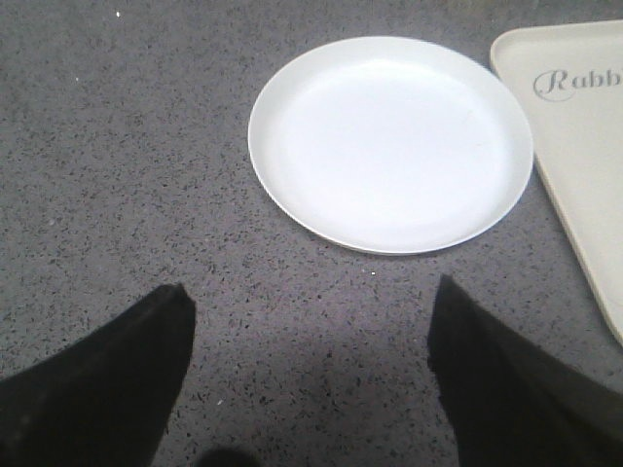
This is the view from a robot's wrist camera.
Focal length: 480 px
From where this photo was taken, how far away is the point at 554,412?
around 0.070 metres
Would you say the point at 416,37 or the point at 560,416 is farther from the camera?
the point at 416,37
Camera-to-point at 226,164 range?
around 0.330 metres
